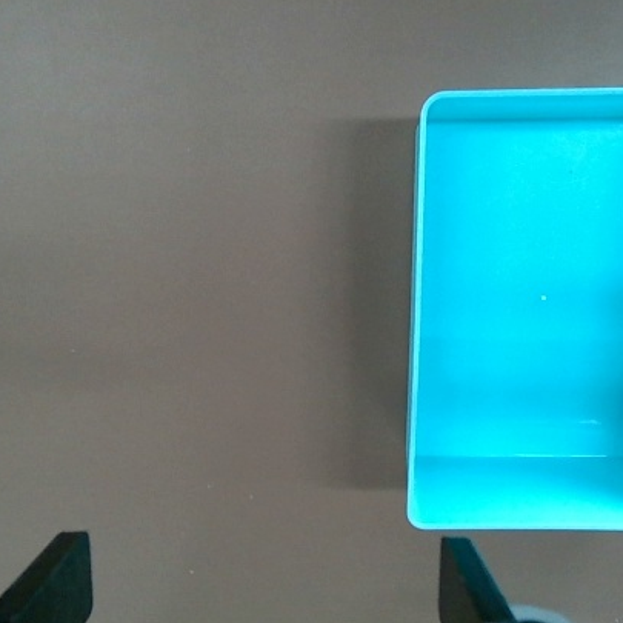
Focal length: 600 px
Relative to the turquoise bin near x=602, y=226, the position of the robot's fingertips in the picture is lower.
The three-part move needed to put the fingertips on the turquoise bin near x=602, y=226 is 25.5 cm right, 10.9 cm up and 33.6 cm forward.
